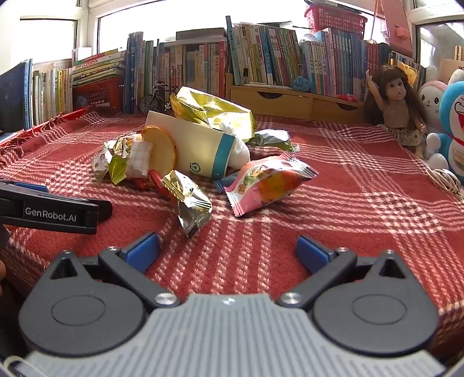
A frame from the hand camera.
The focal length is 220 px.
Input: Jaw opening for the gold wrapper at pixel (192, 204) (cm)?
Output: 2.6 cm
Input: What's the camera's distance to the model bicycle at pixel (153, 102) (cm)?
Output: Around 64.2 cm.
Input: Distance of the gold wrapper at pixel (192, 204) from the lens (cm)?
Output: It's roughly 15.3 cm from the lens.
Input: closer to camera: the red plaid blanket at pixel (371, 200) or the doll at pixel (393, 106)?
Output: The red plaid blanket is in front.
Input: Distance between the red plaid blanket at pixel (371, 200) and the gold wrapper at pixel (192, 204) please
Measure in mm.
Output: Looks like 195 mm.
